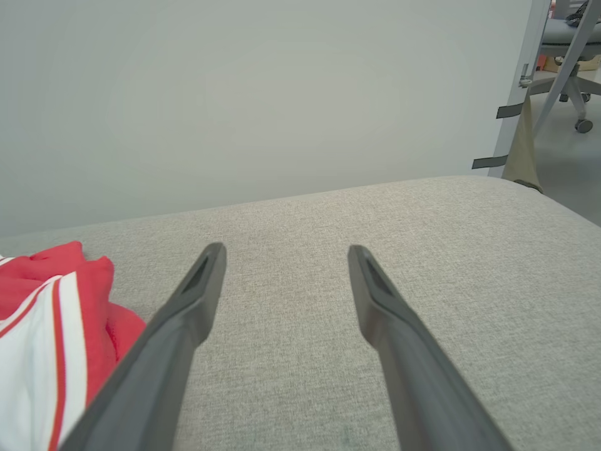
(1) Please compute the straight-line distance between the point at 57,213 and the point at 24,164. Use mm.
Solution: 104 mm
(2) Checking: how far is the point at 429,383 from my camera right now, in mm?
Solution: 64 mm
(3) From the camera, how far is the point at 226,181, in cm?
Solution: 55.5 cm
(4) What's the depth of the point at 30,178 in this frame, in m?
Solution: 0.496 m
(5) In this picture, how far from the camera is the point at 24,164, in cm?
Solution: 48.1 cm
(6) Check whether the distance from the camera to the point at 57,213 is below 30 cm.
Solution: no
